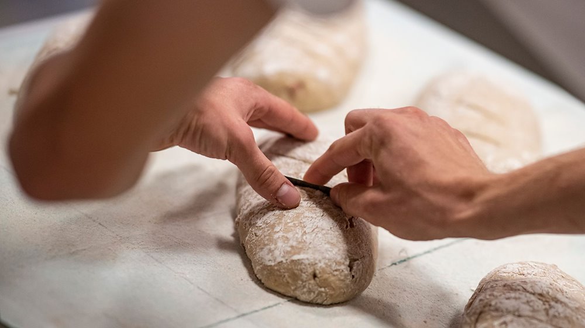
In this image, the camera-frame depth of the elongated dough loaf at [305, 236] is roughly 68.4 cm.
